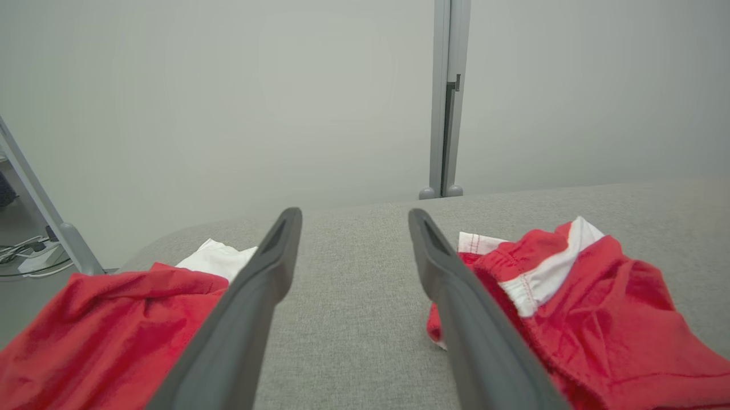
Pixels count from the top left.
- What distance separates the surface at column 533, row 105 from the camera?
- 60.6 cm
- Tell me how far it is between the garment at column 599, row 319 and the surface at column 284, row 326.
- 22.4 cm
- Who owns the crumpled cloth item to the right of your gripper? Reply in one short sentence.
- I can't tell from the photo who owns it.
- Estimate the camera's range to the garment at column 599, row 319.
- 16.5 cm
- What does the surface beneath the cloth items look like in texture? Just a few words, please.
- Fine, speckled grey fabric-like texture
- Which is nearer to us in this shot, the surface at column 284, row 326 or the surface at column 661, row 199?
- The surface at column 284, row 326
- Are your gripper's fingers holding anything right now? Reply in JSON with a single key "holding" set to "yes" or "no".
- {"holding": "no"}
